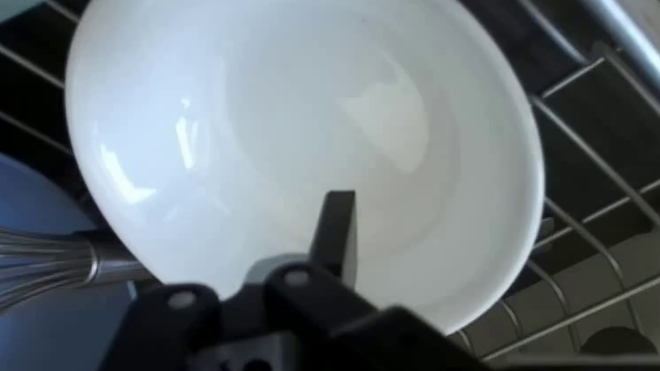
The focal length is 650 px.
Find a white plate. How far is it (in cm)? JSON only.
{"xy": [298, 79], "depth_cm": 21.1}
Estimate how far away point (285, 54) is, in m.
0.204
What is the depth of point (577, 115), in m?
0.275
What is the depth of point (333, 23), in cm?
19.3
